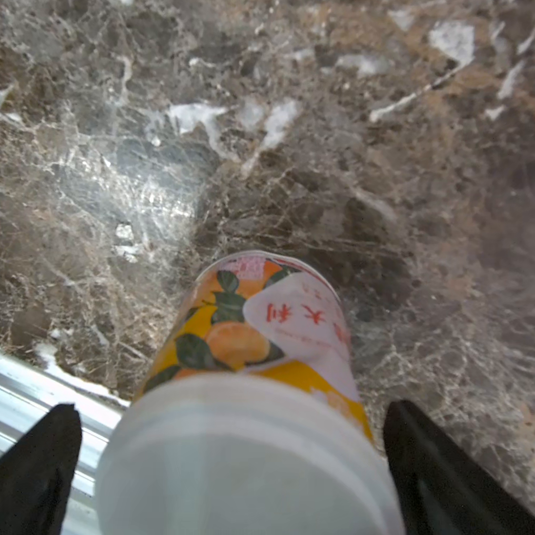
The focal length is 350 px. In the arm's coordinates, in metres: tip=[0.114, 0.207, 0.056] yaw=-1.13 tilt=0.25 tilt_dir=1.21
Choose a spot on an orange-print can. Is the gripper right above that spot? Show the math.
Orange-print can: at (261, 323)
Going straight down, the gripper lands at: (251, 321)
Gap right in the picture ≈ 0.008 m
Gap up in the picture ≈ 0.028 m
Picture right, in the arm's axes = (cos(yaw), sin(yaw)) = (cos(-1.13), sin(-1.13)) = (0.427, -0.904)
Picture up, in the arm's axes = (-sin(yaw), cos(yaw)) = (0.904, 0.427)
Move = gap right * picture right + gap up * picture up = 0.008 * (0.427, -0.904) + 0.028 * (0.904, 0.427) = (0.029, 0.005) m
Goal = tip + move = (0.114, 0.207) + (0.029, 0.005) = (0.143, 0.212) m
Distance to move = sqrt(0.029^2 + 0.005^2) = 0.029 m
Lined up (within 0.02 m)? 0.029 >= 0.02, so no
